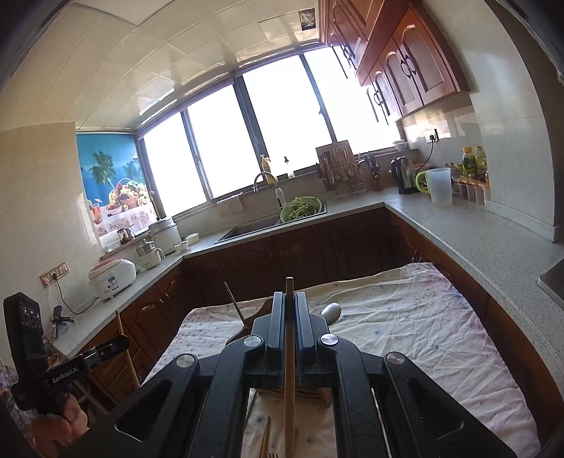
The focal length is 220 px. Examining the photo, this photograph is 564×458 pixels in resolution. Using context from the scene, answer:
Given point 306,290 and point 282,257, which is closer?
point 306,290

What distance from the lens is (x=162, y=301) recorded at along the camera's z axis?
46.93 inches

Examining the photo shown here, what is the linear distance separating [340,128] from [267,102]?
72.2 centimetres

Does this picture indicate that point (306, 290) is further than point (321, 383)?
Yes

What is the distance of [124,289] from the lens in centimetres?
112.2

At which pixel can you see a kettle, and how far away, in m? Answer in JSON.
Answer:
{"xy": [404, 174], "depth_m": 1.138}

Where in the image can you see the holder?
(254, 320)

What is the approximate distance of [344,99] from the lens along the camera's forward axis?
1681 millimetres

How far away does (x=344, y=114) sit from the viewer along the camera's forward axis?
67.71 inches

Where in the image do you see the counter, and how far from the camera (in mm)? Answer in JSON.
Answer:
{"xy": [459, 226], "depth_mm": 552}

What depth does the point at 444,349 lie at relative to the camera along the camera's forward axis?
10.22 inches

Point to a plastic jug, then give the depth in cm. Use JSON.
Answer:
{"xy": [441, 187], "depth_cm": 75.9}

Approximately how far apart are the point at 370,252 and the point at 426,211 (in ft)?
1.716

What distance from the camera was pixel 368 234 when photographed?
4.015 ft

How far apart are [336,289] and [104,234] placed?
1921mm

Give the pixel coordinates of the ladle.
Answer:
(332,312)

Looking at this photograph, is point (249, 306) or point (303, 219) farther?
point (303, 219)

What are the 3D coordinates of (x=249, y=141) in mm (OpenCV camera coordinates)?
(-311, -836, 1948)

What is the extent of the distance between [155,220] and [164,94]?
1.381 meters

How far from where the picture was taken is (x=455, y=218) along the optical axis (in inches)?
24.31

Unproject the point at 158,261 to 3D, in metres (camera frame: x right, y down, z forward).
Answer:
(-0.958, 0.241, 1.472)

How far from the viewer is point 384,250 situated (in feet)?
4.028
